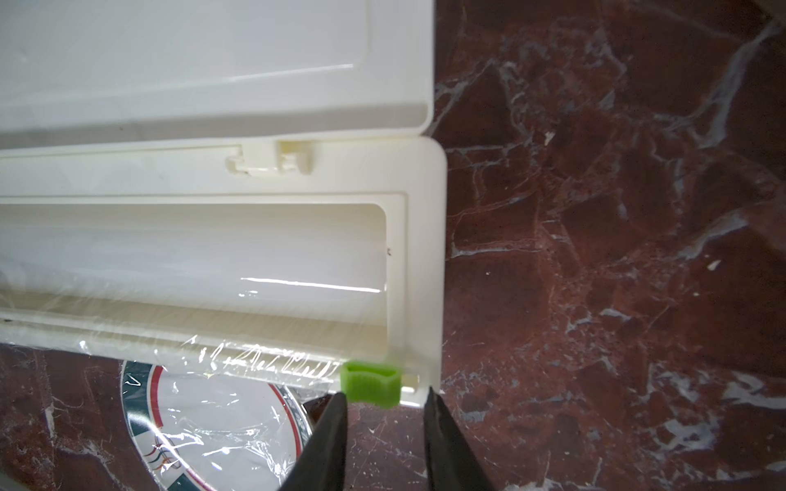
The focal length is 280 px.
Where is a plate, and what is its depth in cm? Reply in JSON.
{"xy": [135, 395], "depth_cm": 23.7}
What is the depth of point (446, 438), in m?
0.071
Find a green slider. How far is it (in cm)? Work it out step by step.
Pixel: (370, 382)
Edge pixels: (340, 380), (401, 388)
Span in pixels = sqrt((401 - 340)^2 + (388 - 380)^2) = 62 px
True span: about 2.3 cm
Distance from the camera = focal length * true span / span in pixels = 280 * 2.3 / 62 = 10.4 cm
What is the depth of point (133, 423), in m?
0.240
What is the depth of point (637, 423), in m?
0.163
